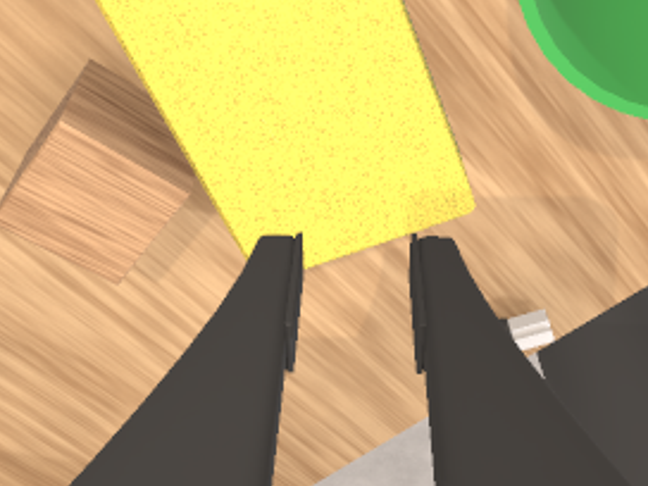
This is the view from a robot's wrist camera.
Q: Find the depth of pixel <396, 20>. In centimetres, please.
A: 23.0 centimetres.
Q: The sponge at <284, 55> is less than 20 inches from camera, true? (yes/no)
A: Yes.
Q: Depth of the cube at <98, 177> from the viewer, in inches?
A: 9.8 inches.
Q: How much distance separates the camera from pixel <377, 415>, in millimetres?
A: 371 millimetres.
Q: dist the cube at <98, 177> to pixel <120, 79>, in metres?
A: 0.041 metres.
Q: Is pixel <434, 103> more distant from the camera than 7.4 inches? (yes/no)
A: Yes.
